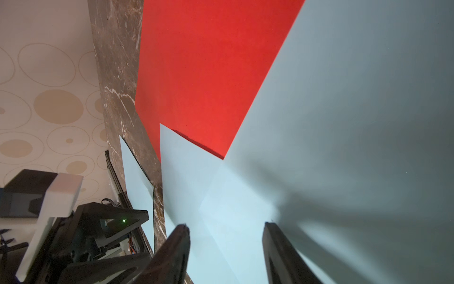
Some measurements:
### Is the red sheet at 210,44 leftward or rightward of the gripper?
To grasp the red sheet at 210,44, the jaws have to slide left.

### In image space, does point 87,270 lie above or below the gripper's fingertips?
Point 87,270 appears below the gripper's fingertips in the camera image.

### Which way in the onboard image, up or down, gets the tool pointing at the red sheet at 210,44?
To face the red sheet at 210,44 head-on, the arm should shift in its camera frame up.

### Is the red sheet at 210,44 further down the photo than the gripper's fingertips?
No.

